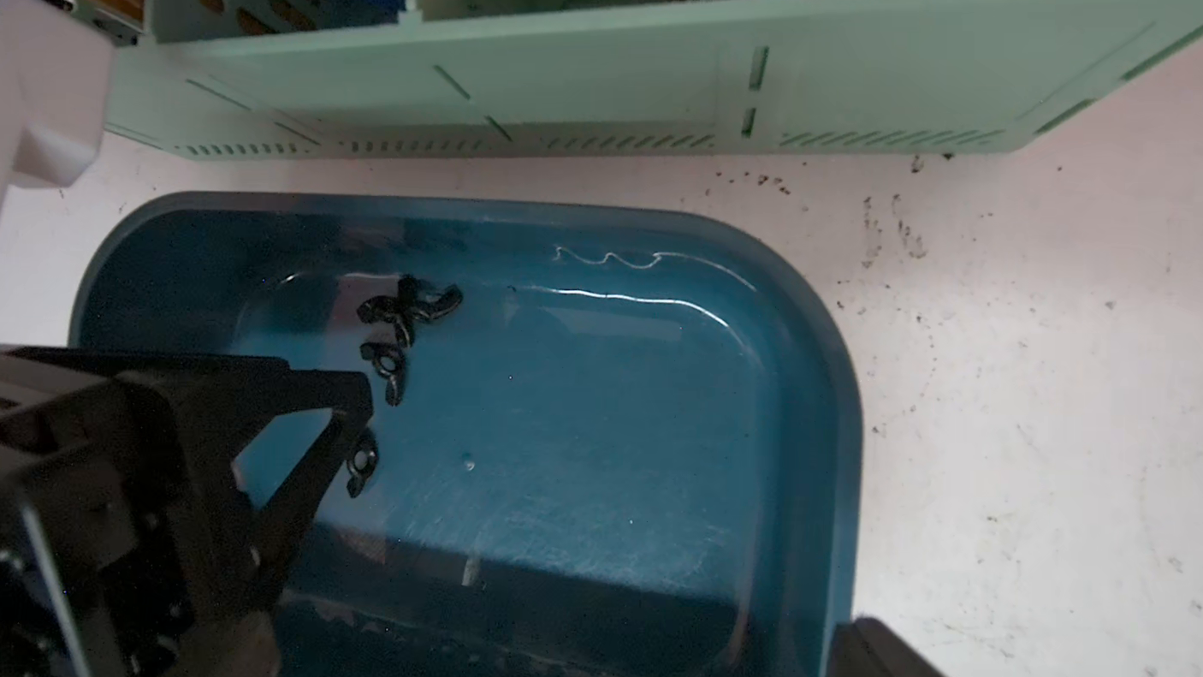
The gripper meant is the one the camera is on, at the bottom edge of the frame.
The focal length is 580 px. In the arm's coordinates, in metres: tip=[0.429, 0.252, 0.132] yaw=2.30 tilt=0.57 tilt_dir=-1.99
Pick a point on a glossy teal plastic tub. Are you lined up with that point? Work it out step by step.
Glossy teal plastic tub: pixel (559, 616)
Spot straight below the gripper: (645, 492)
Offset right in the picture ≈ -0.032 m
Offset up in the picture ≈ -0.045 m
Picture right, in the arm's axes = (cos(yaw), sin(yaw)) = (cos(2.30), sin(2.30)) = (-0.666, 0.746)
Picture up, in the arm's axes = (-sin(yaw), cos(yaw)) = (-0.746, -0.666)
Move = offset right * picture right + offset up * picture up = -0.032 * (-0.666, 0.746) + (-0.045) * (-0.746, -0.666) = (0.055, 0.006) m
Target = tip + move = (0.429, 0.252) + (0.055, 0.006) = (0.484, 0.258) m
Length of the move = sqrt(0.055^2 + 0.006^2) = 0.055 m
Lined up (within 0.02 m)? 0.055 >= 0.02, so no
